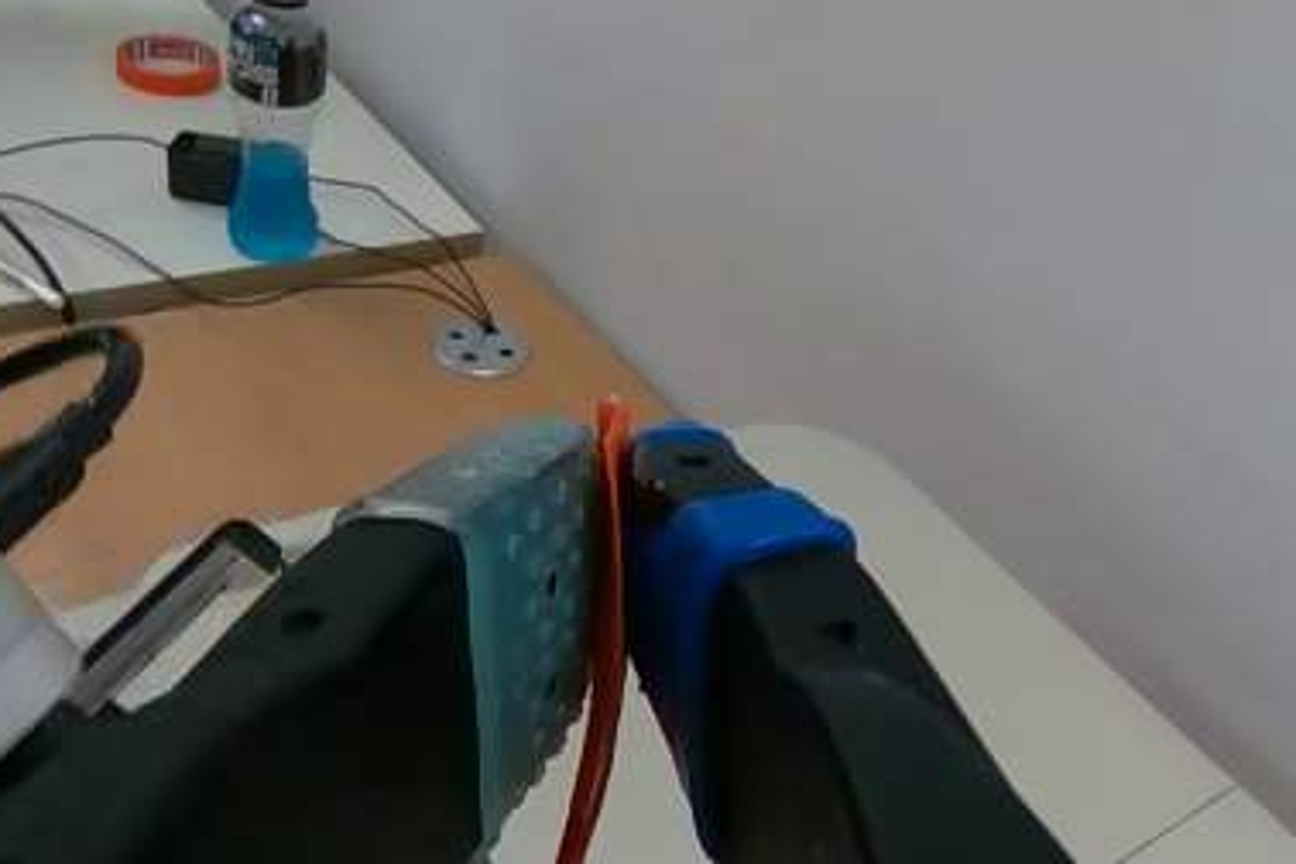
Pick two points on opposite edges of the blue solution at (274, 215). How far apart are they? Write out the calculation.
Real span ≈ 9.0 cm
Opposite edges: (274, 145), (274, 262)
Apparent span = 262 − 145 = 117 px
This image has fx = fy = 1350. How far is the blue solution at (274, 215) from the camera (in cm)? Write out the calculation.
Depth = focal length × real span / apparent span = 1350 × 9.0 / 117 = 103.8 cm
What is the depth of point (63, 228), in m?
1.013
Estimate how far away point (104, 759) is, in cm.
7.3
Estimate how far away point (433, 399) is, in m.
0.978
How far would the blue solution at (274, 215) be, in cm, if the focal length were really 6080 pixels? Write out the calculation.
Depth = focal length × real span / apparent span = 6080 × 9.0 / 117 = 467.7 cm
